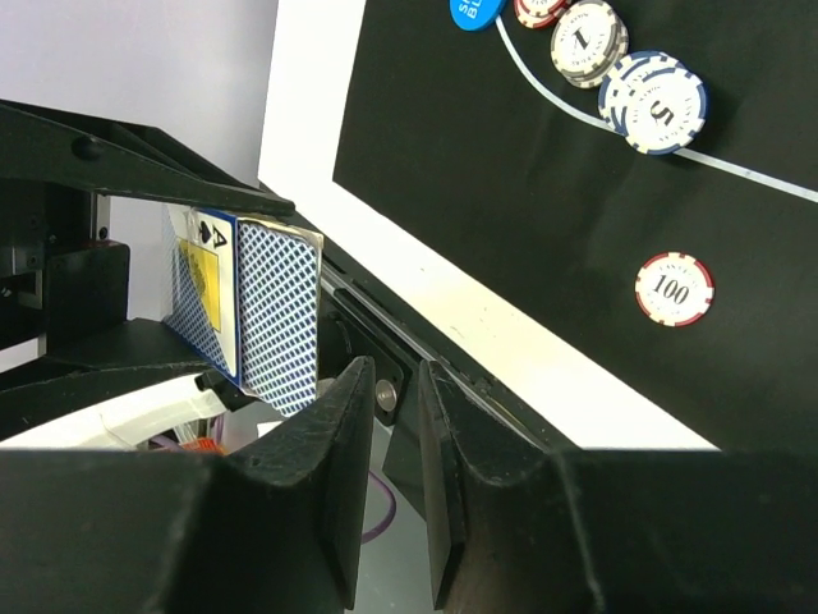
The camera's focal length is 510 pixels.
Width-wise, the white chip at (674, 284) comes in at 1.5 in.
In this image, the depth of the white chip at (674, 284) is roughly 10.5 in.
